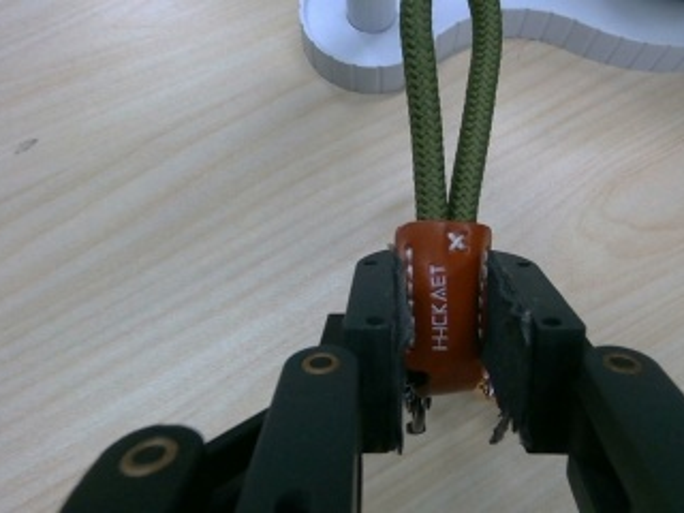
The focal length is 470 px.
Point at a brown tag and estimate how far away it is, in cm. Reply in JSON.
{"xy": [441, 246], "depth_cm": 8.7}
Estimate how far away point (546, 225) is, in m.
0.180
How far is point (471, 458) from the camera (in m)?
0.154
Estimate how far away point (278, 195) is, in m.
0.176
